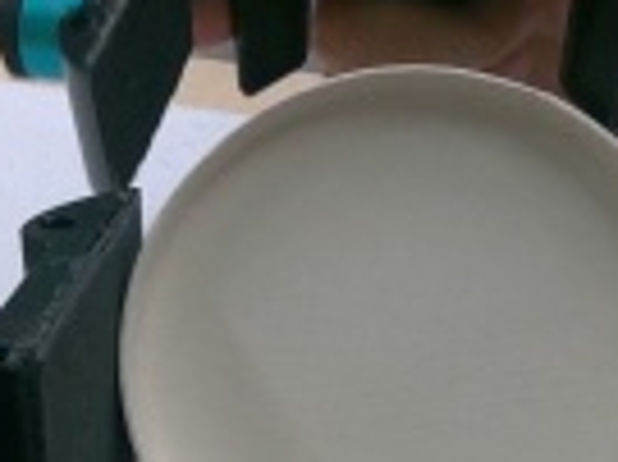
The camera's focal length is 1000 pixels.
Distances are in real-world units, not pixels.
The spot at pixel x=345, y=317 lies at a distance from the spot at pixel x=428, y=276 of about 0.9 cm.
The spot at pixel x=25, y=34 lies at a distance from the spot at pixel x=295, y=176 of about 6.3 cm.
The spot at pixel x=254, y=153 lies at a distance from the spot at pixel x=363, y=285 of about 1.7 cm.
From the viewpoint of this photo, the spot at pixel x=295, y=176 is 9.7 cm away.
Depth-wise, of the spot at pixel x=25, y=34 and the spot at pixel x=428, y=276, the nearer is the spot at pixel x=428, y=276.
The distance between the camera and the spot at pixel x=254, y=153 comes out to 9.7 cm.
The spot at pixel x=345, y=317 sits 9.5 cm from the camera.
